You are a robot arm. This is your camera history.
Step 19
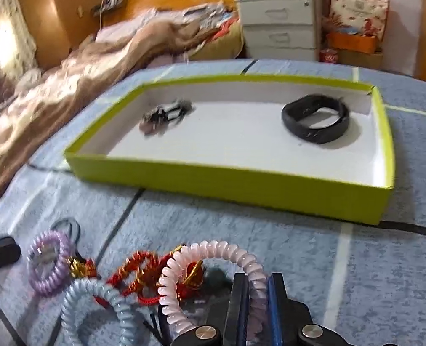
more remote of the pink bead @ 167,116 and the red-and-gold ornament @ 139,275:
The pink bead.
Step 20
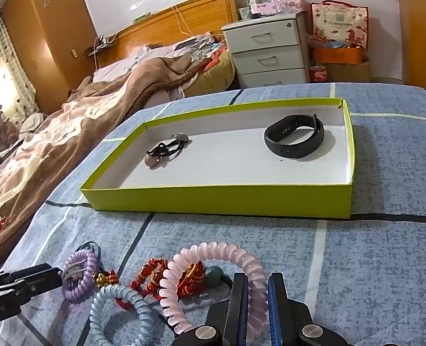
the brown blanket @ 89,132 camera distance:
76.9cm.
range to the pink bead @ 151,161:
31.3cm.
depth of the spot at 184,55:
141.5cm.
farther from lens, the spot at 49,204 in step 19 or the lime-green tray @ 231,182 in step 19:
The spot at 49,204 in step 19.
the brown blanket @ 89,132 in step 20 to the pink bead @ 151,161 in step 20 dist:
57.6cm.
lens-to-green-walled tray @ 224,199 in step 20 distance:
19.5cm.
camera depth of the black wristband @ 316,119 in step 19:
22.9cm.
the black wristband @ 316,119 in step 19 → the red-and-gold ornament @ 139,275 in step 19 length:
20.0cm.
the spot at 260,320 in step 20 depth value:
10.1cm.
